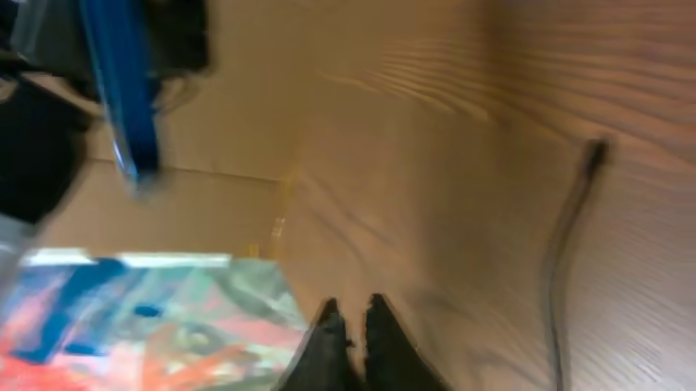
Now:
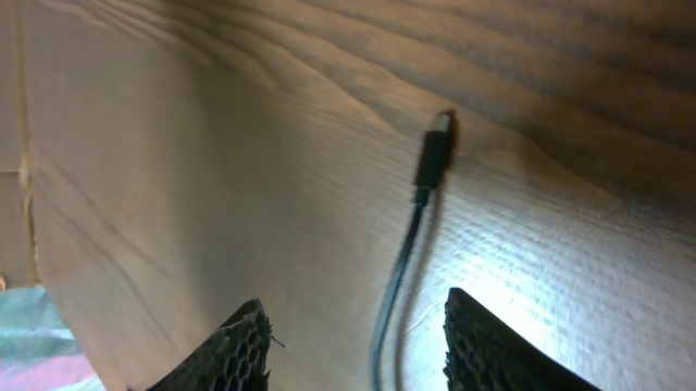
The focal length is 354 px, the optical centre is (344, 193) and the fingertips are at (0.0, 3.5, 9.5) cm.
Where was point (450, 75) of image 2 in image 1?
[610, 114]
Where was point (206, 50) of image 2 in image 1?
[450, 104]
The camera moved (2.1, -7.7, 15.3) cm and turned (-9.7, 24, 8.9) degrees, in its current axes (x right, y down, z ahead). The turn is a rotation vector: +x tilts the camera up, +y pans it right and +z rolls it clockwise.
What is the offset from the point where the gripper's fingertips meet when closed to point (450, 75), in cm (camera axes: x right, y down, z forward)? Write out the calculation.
Match in image 1: (610, 114)
Lens distortion: small, but the point shifts too little to triangulate reliably
Depth ≈ 13.6 cm
Right of the camera = (x − centre x) × depth / focal length = (450 − 344) × 13.6 / 354 = 4.1 cm
Down from the camera = (y − centre y) × depth / focal length = (75 − 193) × 13.6 / 354 = -4.5 cm
From the fingertips = (right, down, depth) − fingertips = (4.1, -4.5, 13.6) − (0.0, 3.5, 9.5) = (4.1, -8.0, 4.1) cm
Would closing now pinch that exact spot? no
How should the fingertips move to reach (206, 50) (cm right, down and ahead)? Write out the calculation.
Match in image 1: (450, 104)
Lens distortion: small
With the camera's turn undone = (450, 104) rotated by (9.7, -24, -8.9) degrees = (280, 35)
Shift in x = 280 − 206 = 74 px
Pixels from centre = 280 − 344 = -64 px
Depth = (focal length × move right − pixels from centre × move ahead) / shift = (354 × 2.1 − (-64) × 15.3) / 74 = (743.4 − (-979.2)) / 74 = 1722.6 / 74 = 23.3 cm
Right of the camera ≈ -9.2 cm
Down from the camera ≈ -9.5 cm
From the fingertips = (right, down, depth) − fingertips = (-9.2, -9.5, 23.3) − (0.0, 3.5, 9.5) = (-9.2, -13.0, 13.8) cm
Would closing now pinch that exact spot? no
